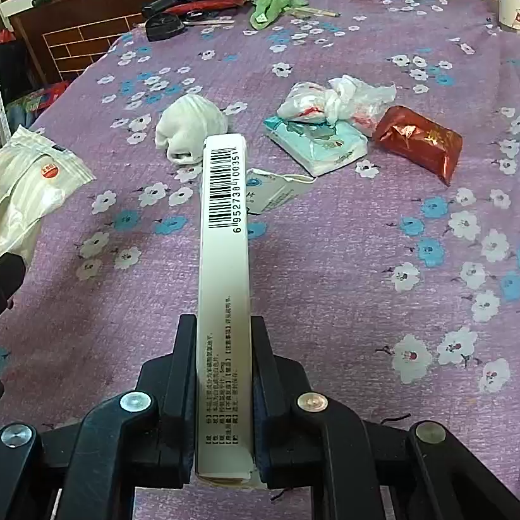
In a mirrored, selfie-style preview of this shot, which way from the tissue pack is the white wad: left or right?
right
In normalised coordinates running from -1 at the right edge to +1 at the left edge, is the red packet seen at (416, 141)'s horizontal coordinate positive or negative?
negative
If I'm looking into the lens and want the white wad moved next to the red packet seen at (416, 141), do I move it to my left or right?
left
